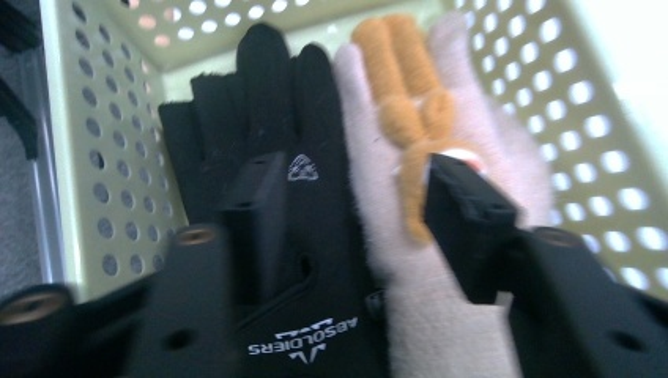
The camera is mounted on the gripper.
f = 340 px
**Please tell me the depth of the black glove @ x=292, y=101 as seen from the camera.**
17.8cm

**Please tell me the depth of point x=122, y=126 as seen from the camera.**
16.3cm

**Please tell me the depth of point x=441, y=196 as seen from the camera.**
9.3cm

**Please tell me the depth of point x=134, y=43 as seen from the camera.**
19.5cm

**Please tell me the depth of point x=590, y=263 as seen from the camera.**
6.6cm

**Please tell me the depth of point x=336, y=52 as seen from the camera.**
20.0cm

